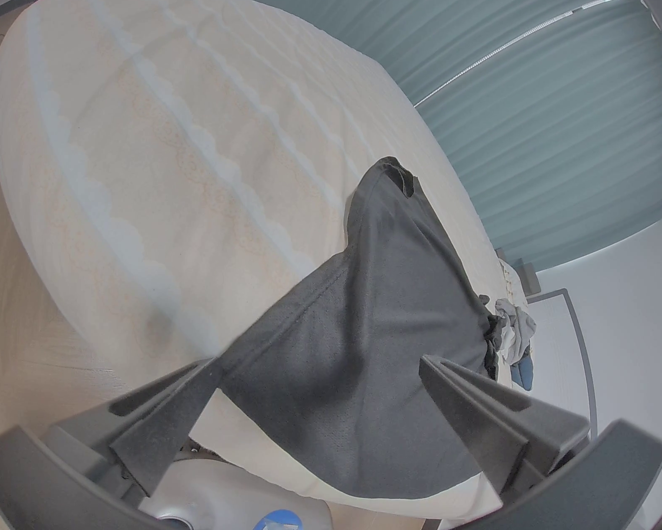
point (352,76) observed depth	39.2 cm
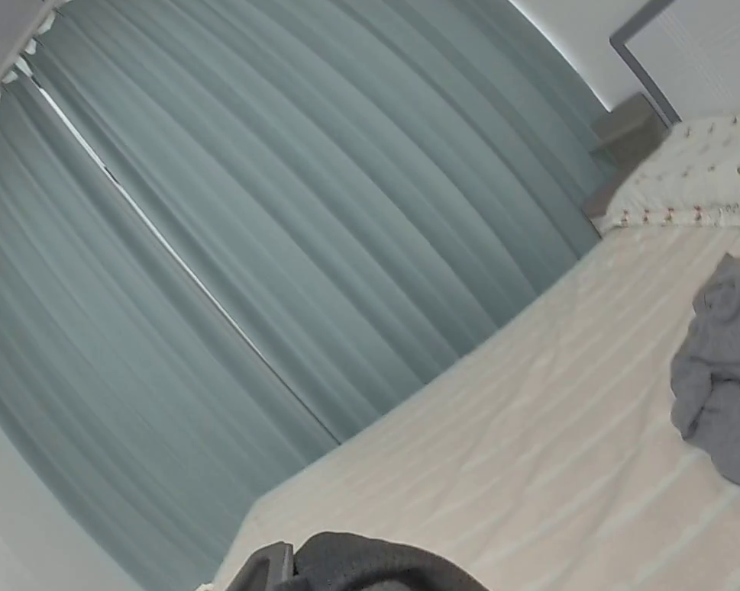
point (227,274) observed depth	151.5 cm
